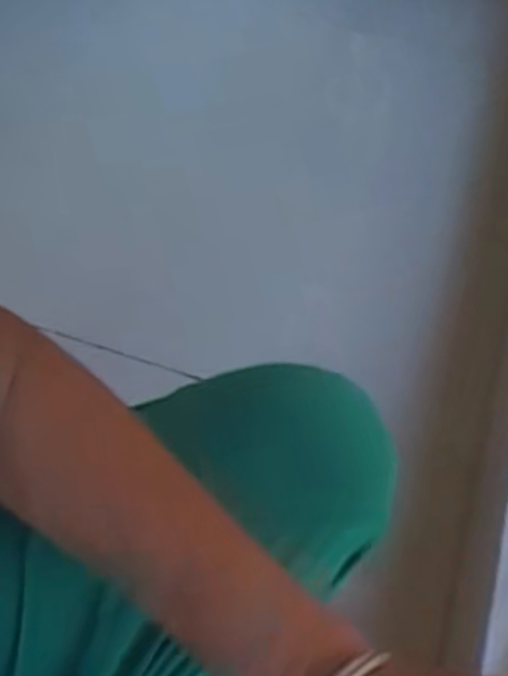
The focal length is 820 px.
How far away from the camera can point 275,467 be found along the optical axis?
44.9 centimetres

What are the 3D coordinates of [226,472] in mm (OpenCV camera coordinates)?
(-14, 71, 448)

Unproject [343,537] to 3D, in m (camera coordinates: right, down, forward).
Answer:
(0.049, 0.106, 0.452)

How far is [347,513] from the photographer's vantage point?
17.45 inches

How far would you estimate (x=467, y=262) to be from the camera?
1.988 meters

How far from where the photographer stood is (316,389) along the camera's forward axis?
0.468m

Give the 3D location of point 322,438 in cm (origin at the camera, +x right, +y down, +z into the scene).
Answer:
(3.8, 5.4, 45.6)

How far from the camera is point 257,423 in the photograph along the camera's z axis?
461mm

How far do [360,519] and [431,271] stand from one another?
178.3 centimetres

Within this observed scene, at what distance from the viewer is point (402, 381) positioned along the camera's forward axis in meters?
2.334

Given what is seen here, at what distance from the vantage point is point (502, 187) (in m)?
1.830

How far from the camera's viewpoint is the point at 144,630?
42.5 cm

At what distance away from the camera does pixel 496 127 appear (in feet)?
5.759
